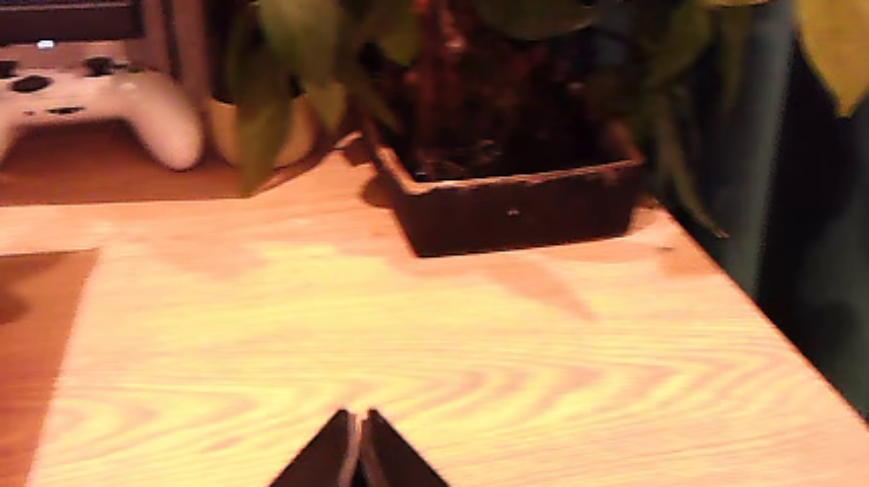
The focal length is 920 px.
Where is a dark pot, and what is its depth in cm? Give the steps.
Position in the image: (563, 205)
Edges: (387, 188), (639, 192)
Size in pixels = sqrt((639 - 387)^2 + (192 - 188)^2) = 252 px
True size: about 12.3 cm
Depth = focal length * true size / size in pixels = 920 * 12.3 / 252 = 44.9 cm
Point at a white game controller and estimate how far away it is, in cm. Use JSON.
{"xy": [17, 100], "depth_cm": 54.7}
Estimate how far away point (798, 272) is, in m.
0.665
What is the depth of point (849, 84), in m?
0.382
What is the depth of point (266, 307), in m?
0.425
